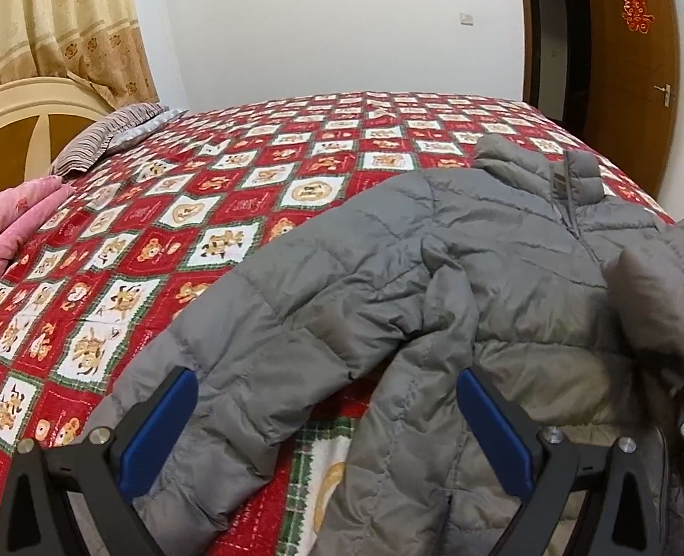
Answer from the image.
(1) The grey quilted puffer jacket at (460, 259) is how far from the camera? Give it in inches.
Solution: 8.3 in
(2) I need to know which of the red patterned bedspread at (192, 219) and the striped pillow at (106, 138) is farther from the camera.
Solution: the striped pillow
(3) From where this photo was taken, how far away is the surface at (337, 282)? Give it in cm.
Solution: 21.6 cm
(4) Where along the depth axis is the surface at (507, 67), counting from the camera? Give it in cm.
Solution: 150.5 cm
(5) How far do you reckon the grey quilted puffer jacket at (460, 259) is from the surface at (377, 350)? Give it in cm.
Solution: 9.6 cm
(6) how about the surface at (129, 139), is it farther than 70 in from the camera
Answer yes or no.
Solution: no
